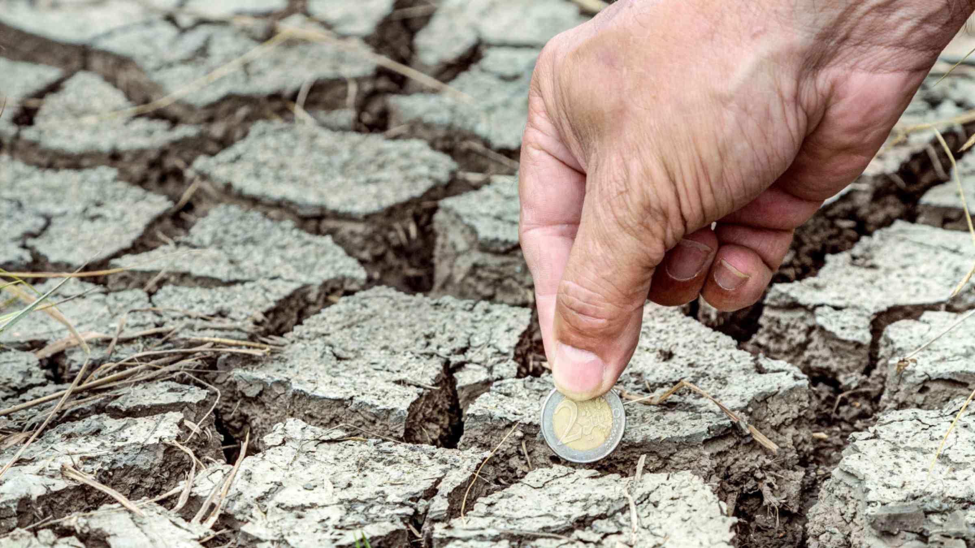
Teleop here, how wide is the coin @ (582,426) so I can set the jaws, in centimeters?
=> About 2.5 centimeters.
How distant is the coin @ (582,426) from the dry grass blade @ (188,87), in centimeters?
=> Straight line: 30.1 centimeters.
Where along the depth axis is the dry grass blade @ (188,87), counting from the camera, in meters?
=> The camera is 0.621 meters from the dry grass blade @ (188,87).
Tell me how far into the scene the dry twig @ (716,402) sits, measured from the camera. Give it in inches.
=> The dry twig @ (716,402) sits about 16.5 inches away.
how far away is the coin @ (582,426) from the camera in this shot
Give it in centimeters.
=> Depth: 40.7 centimeters.
